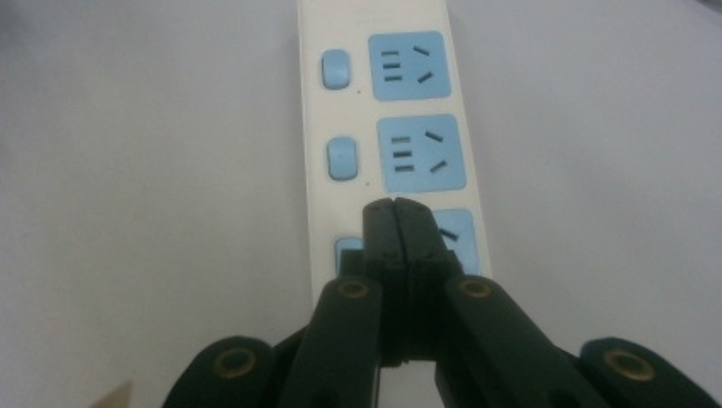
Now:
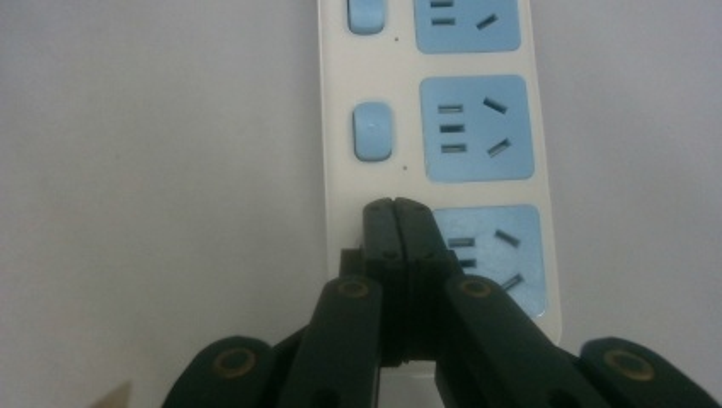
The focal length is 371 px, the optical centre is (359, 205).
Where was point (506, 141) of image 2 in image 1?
[444, 162]
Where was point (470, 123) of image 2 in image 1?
[416, 149]
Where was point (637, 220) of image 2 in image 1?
[563, 224]
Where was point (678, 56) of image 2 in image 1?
[582, 99]
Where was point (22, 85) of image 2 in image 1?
[72, 136]
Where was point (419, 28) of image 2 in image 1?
[375, 83]
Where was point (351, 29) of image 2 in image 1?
[325, 86]
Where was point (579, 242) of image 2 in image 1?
[517, 244]
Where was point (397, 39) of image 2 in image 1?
[359, 92]
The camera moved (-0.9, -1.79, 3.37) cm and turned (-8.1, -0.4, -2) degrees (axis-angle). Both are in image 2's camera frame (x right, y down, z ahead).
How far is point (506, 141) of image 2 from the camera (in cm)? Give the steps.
Match in image 1: (444, 162)
Lens distortion: small
With the camera's turn undone = (444, 162) rotated by (8.1, 0.4, 2) degrees = (451, 111)
Parallax in x = 451 − 506 = -55 px
Pixels from centre = 451 − 359 = 92 px
Depth = (focal length × move right − pixels from centre × move ahead) / parallax = (371 × (-0.9) − 92 × 3.37) / (-55) = (-333.9 − 310.04) / (-55) = -643.94 / (-55) = 11.7 cm
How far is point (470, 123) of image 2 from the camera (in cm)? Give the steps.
Match in image 1: (416, 149)
Lens distortion: small
With the camera's turn undone = (416, 149) rotated by (8.1, 0.4, 2) degrees = (423, 96)
Parallax in x = 423 − 470 = -47 px
Pixels from centre = 423 − 359 = 64 px
Depth = (focal length × move right − pixels from centre × move ahead) / parallax = (371 × (-0.9) − 64 × 3.37) / (-47) = (-333.9 − 215.68) / (-47) = -549.58 / (-47) = 11.7 cm
